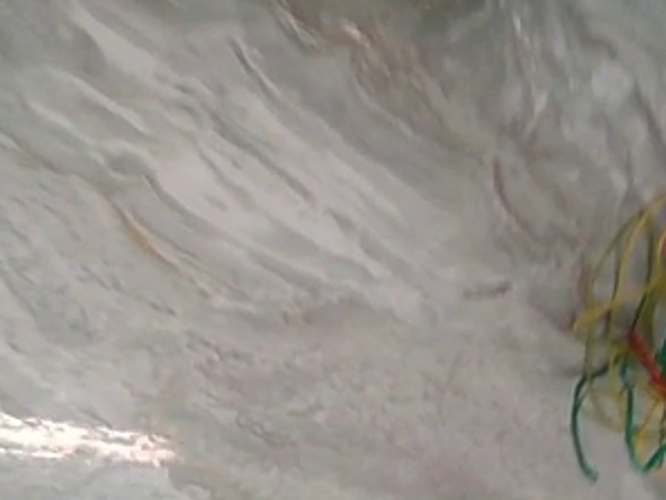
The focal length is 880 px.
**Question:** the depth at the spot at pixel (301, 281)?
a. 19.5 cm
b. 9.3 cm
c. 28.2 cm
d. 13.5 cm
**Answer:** c

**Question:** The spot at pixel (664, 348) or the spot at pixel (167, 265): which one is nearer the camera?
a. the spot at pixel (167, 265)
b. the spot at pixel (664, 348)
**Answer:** a

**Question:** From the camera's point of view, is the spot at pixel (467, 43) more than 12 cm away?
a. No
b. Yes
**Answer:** b

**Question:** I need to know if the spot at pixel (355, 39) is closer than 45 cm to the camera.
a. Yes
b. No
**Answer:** a

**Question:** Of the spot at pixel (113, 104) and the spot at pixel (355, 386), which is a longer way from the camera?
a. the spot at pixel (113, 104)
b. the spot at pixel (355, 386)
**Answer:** b

